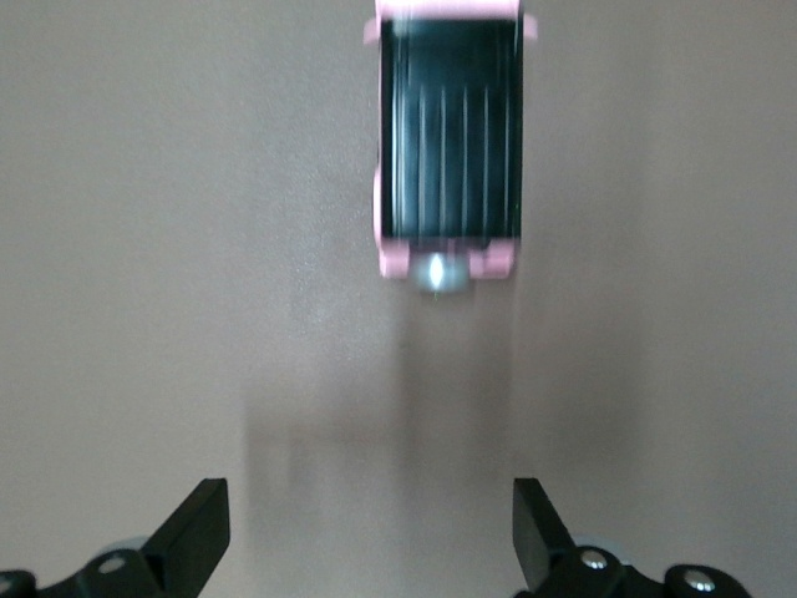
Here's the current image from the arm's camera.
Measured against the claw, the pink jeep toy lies right.
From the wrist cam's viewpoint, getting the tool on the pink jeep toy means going up.
